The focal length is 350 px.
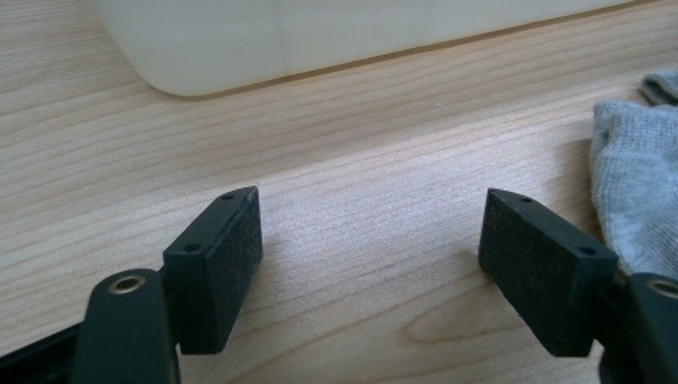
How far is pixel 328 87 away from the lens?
0.460ft

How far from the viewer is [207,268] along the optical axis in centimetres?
6.2

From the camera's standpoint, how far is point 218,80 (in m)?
0.130

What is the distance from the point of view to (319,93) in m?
0.139

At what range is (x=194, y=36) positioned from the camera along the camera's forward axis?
0.112 meters

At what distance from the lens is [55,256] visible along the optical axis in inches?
4.11

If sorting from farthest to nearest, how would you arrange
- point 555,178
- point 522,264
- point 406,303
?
point 555,178 > point 406,303 > point 522,264

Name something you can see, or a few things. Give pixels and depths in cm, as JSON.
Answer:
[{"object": "sock", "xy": [635, 184], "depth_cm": 9.9}]

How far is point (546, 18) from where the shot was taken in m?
0.156

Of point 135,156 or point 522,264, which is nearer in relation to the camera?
point 522,264

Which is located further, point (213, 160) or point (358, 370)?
point (213, 160)

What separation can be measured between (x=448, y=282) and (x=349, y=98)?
0.257 ft

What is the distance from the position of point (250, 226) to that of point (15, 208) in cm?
8.9

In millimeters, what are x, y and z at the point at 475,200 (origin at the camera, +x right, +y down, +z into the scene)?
(45, 3, 115)

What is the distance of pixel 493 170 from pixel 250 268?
8.8 cm

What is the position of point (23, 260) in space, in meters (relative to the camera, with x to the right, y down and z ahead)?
(-0.095, 0.020, 0.104)

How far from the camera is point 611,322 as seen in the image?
0.060m

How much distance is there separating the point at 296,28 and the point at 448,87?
0.064 m
